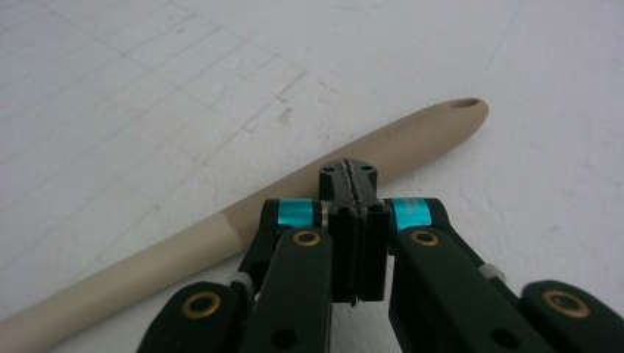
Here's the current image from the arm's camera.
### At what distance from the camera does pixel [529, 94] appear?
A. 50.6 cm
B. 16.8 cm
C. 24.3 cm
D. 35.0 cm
B

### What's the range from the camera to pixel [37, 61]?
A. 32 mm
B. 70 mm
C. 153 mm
C

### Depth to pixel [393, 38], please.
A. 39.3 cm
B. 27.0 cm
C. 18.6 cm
C

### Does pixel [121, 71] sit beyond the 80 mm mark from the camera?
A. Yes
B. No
A

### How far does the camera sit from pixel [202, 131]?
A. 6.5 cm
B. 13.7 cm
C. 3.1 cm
B

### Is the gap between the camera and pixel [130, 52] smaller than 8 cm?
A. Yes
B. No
B

